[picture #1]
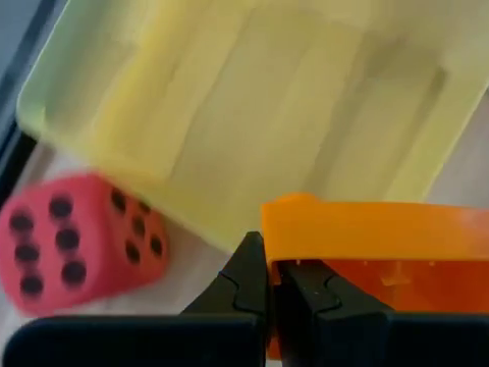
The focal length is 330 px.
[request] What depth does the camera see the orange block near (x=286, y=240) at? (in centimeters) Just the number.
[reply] 8.9
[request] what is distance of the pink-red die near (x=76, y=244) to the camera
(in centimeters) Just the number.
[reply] 18.7
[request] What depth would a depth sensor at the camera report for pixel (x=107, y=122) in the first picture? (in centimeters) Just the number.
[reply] 28.1
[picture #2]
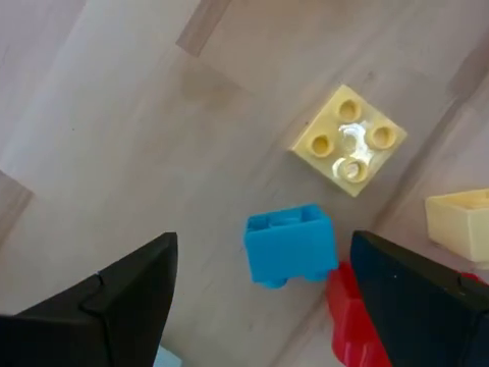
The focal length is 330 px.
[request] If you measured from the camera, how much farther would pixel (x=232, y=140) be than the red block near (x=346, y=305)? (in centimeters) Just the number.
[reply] 2.4
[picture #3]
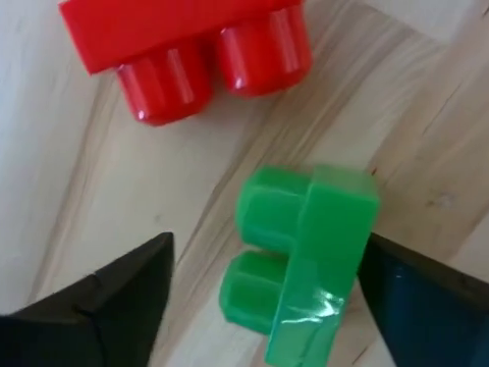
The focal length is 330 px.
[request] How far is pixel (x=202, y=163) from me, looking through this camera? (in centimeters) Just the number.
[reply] 12.5
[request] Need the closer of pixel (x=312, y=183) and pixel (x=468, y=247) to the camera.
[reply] pixel (x=312, y=183)
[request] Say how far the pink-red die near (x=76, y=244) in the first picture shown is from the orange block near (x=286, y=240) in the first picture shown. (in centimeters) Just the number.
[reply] 14.8
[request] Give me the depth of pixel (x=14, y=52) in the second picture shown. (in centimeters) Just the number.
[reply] 15.0
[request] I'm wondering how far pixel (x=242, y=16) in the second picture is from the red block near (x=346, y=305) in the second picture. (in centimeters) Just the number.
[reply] 12.6
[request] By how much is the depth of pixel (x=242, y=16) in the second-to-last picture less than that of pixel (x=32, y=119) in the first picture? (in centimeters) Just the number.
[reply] 8.0
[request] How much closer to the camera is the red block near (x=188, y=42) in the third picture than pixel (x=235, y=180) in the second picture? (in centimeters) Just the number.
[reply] 6.4
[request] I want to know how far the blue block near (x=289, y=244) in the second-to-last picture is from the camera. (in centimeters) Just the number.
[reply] 12.0
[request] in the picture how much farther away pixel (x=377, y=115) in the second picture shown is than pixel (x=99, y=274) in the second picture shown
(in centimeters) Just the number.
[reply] 5.4
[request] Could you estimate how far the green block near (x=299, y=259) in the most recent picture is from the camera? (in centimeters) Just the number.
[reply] 9.0
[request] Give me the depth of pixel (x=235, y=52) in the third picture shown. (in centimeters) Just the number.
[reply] 8.7
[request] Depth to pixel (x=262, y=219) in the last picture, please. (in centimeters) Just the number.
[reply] 9.4
